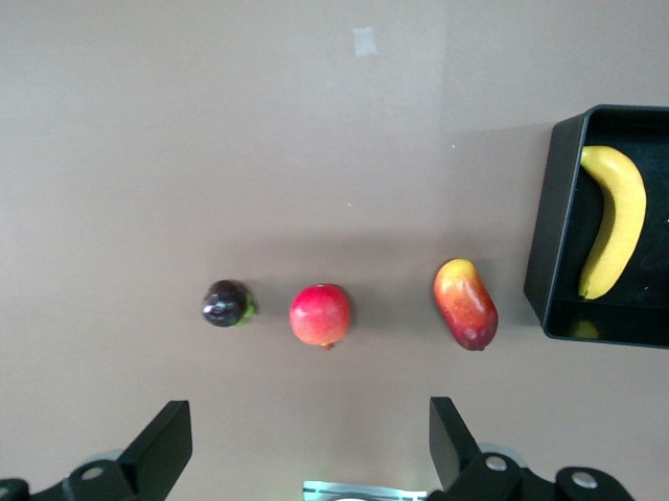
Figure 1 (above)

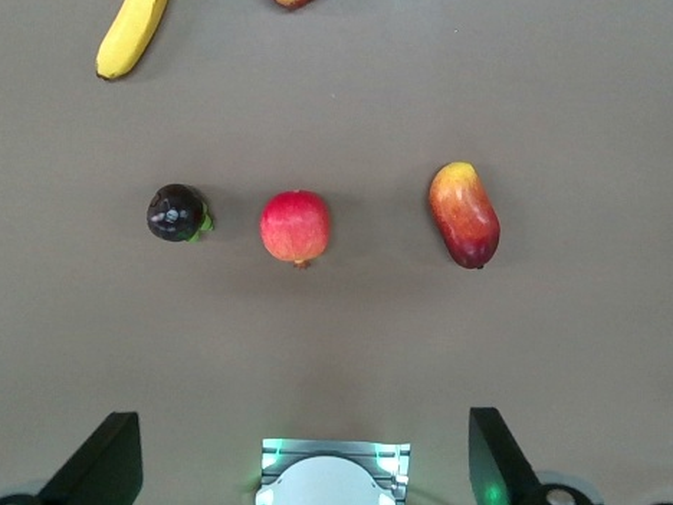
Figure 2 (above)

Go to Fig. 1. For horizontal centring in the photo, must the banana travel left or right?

left

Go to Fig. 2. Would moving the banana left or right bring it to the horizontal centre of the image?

right

